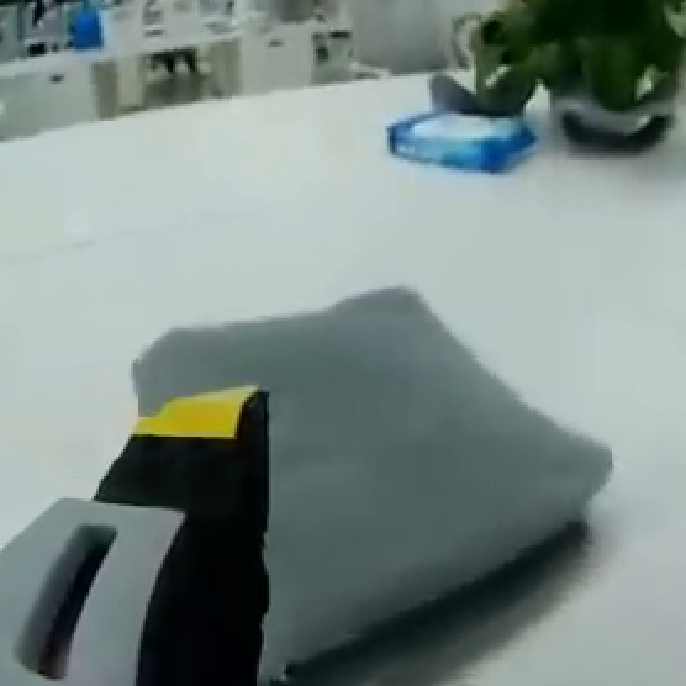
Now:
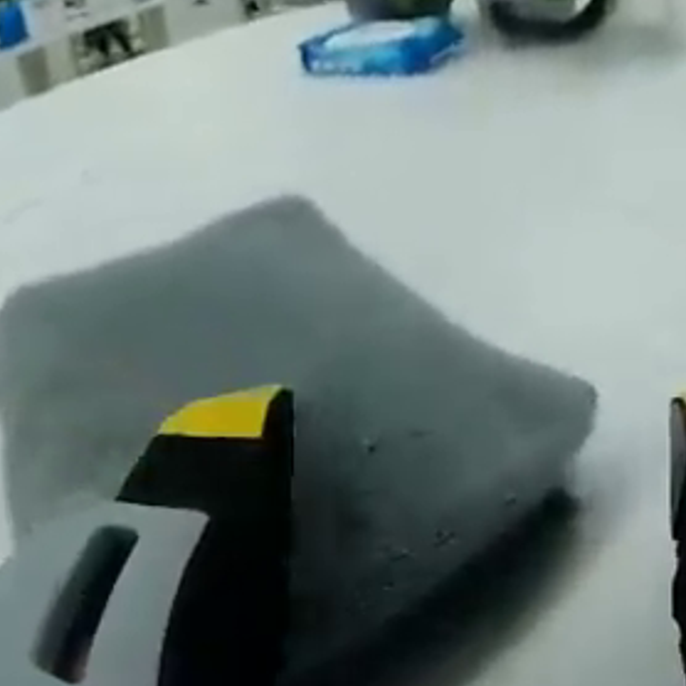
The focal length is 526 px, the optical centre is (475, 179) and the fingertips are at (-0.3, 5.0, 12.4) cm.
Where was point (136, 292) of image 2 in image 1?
[281, 351]
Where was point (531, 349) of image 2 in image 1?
[576, 421]
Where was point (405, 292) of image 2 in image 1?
[487, 373]
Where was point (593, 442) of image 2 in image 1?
[607, 491]
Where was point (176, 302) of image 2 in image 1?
[316, 363]
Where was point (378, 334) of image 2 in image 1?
[458, 400]
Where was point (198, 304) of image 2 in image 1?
[334, 367]
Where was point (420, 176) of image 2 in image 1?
[494, 273]
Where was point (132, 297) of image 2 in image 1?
[278, 355]
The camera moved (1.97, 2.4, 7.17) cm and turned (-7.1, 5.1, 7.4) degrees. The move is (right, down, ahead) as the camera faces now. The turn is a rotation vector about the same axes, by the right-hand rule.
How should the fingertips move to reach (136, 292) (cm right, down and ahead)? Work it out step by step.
Match in image 1: (281, 351)
Lens distortion: too large to triangulate
Estimated depth ≈ 16.4 cm
Right of the camera ≈ -12.7 cm
Down from the camera ≈ 4.2 cm
From the fingertips = (right, down, depth) − fingertips = (-12.7, 4.2, 16.4) − (-0.3, 5.0, 12.4) = (-12.4, -0.8, 4.0) cm
Would the fingertips close on that exact spot? no
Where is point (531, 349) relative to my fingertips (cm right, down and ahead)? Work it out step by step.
Match in image 1: (576, 421)
Lens distortion: too large to triangulate
Estimated depth ≈ 19.5 cm
Right of the camera ≈ 2.2 cm
Down from the camera ≈ 6.5 cm
From the fingertips = (right, down, depth) − fingertips = (2.2, 6.5, 19.5) − (-0.3, 5.0, 12.4) = (2.5, 1.5, 7.1) cm
Would the fingertips close on that exact spot? no
